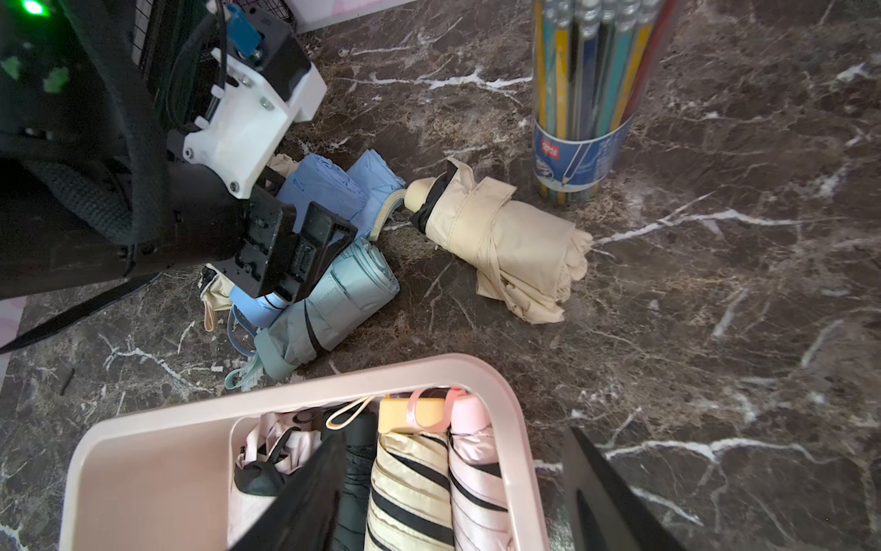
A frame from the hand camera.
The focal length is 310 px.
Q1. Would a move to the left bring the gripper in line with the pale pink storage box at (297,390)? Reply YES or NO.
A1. YES.

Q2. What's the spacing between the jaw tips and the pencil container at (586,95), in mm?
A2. 174 mm in a straight line.

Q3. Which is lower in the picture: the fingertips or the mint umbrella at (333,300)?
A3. In the picture, the fingertips appear lower than the mint umbrella at (333,300).

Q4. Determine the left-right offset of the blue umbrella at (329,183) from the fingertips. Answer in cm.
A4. 10.2 cm left or so.

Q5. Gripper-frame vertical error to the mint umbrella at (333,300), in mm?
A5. The TCP, moving up or down in the gripper frame to center on the mint umbrella at (333,300), needs to go 63 mm down.

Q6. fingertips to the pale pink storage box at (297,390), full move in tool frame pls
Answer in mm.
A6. The gripper should go 81 mm left, 38 mm down and 61 mm forward.

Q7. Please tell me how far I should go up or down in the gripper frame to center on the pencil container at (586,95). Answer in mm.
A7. For the arm to point straight at the pencil container at (586,95), its up/down shift in gripper coordinates is 95 mm up.

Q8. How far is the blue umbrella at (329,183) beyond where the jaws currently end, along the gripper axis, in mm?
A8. Approximately 216 mm.

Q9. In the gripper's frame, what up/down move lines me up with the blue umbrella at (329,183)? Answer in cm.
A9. In the gripper's frame, the vertical correction needed to align with the blue umbrella at (329,183) is 3.5 cm up.

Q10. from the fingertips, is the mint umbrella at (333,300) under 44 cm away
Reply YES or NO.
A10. YES.

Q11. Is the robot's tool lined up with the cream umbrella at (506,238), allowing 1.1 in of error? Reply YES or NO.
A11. NO.

